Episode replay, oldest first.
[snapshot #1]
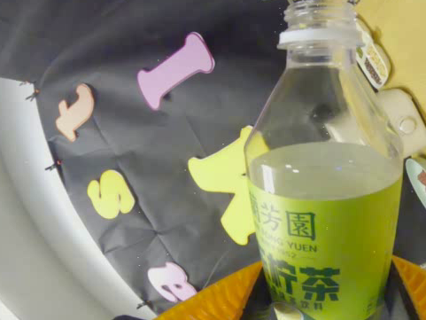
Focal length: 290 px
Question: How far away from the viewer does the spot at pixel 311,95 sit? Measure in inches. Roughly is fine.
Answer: Around 4 inches.

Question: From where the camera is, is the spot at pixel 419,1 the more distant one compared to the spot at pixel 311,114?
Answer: Yes.

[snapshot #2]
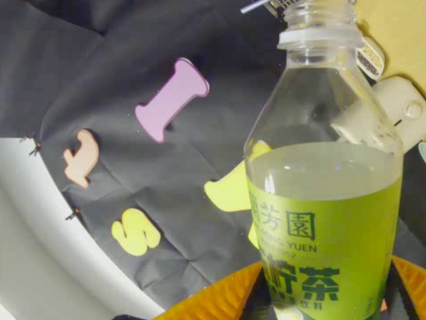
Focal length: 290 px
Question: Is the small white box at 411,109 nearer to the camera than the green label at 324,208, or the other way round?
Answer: The green label.

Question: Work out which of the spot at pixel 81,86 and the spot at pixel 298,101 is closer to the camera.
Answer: The spot at pixel 298,101.

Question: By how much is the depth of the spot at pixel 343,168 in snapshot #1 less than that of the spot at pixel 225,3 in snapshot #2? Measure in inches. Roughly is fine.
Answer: 26 inches.

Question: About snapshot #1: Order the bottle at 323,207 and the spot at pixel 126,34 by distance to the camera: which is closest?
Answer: The bottle at 323,207.

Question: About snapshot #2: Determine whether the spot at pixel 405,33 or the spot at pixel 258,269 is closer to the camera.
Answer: The spot at pixel 258,269.

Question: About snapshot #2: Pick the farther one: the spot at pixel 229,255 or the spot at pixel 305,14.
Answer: The spot at pixel 229,255.

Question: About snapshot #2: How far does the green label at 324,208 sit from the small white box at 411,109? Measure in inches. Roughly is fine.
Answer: Around 18 inches.

